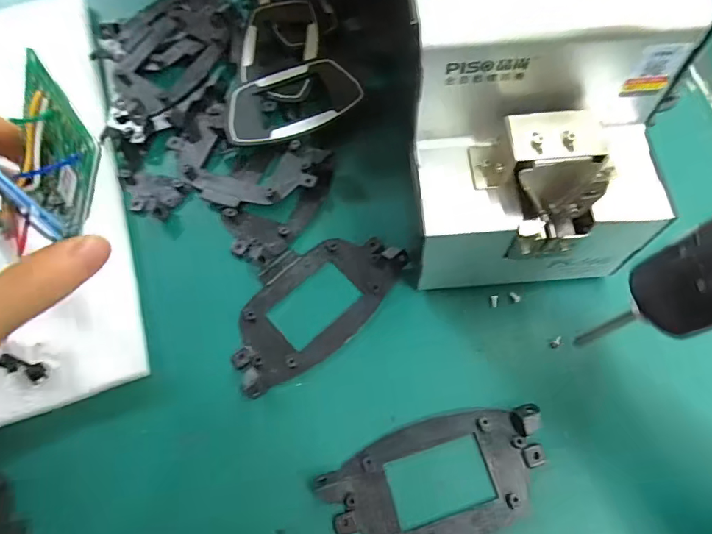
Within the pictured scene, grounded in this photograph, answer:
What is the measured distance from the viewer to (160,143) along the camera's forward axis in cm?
35.4

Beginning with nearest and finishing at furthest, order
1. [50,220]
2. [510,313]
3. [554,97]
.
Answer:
1. [50,220]
2. [554,97]
3. [510,313]

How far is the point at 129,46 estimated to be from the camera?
38.4 centimetres

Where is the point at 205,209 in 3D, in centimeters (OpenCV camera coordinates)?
(-10.4, -4.0, 32.9)

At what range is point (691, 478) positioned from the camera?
9.51 inches

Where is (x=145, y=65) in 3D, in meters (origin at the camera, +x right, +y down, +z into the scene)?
(-0.167, -0.160, 0.379)

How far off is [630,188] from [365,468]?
0.669 ft

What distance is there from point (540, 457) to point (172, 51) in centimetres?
39.6

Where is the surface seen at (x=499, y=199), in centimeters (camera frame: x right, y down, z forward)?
(7.1, -3.3, 22.6)

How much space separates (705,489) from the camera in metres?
0.238

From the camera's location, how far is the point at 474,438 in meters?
0.259

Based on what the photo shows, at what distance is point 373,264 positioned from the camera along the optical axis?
0.304 m

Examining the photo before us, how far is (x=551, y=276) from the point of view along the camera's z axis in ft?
0.906

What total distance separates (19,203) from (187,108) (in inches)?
7.79

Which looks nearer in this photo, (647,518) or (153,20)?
(647,518)

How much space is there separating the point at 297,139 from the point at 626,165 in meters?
0.212

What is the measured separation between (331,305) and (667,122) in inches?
11.62

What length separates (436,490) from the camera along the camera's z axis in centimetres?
25.2

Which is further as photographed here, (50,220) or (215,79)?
(215,79)

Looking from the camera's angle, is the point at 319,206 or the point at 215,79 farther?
the point at 215,79

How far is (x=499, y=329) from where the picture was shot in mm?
286

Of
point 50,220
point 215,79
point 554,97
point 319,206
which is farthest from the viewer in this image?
point 215,79

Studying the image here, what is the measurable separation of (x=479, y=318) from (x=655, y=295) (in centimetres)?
13.3
